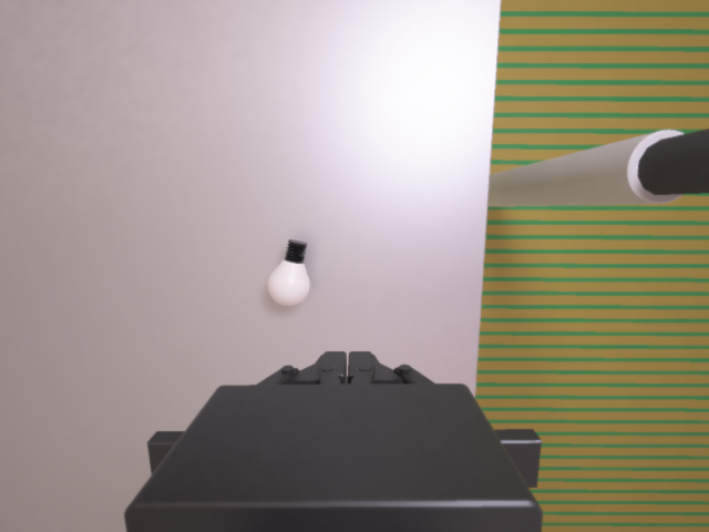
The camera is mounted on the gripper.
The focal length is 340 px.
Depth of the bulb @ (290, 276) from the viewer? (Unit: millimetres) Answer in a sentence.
The z-distance from the camera to the bulb @ (290, 276) is 425 millimeters.
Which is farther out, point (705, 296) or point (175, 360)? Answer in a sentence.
In terms of distance to the camera, between point (705, 296) and point (175, 360) the larger belongs to point (705, 296).
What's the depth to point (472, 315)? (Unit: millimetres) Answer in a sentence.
Along the camera's viewing axis, point (472, 315) is 482 millimeters out.
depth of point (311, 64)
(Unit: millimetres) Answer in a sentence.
As far as I can tell, point (311, 64) is 429 millimeters from the camera.
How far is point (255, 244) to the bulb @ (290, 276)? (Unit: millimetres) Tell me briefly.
Straight-line distance, point (255, 244) to the bulb @ (290, 276): 81 millimeters.
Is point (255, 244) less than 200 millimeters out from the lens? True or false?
false
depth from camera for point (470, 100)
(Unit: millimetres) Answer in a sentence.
The estimated depth of point (470, 100) from the camera is 436 millimeters.
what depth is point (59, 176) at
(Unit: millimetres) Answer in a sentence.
The depth of point (59, 176) is 452 millimeters.
